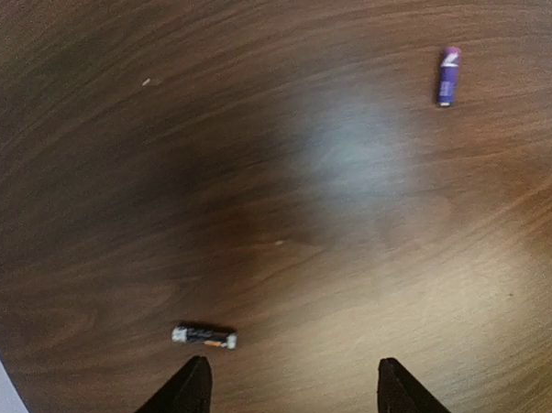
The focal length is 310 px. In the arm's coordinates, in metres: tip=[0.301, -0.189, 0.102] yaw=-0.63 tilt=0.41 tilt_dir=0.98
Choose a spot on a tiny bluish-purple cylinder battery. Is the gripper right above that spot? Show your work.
Tiny bluish-purple cylinder battery: at (450, 63)
Where the gripper would land: (296, 296)
Error right in the image ≈ 0.101 m
Error up in the image ≈ 0.150 m
Image right, in the arm's axes = (cos(yaw), sin(yaw)) = (cos(-0.63), sin(-0.63)) = (0.808, -0.589)
Image up, in the arm's axes = (-sin(yaw), cos(yaw)) = (0.589, 0.808)
Move = error right · image right + error up · image up = 0.101 · (0.808, -0.589) + 0.150 · (0.589, 0.808) = (0.170, 0.062) m
Goal = tip + move = (0.301, -0.189) + (0.170, 0.062) = (0.471, -0.127) m
Distance to move = √(0.170² + 0.062²) = 0.181 m
Lined up (within 0.02 m)? 0.181 ≥ 0.02, so no
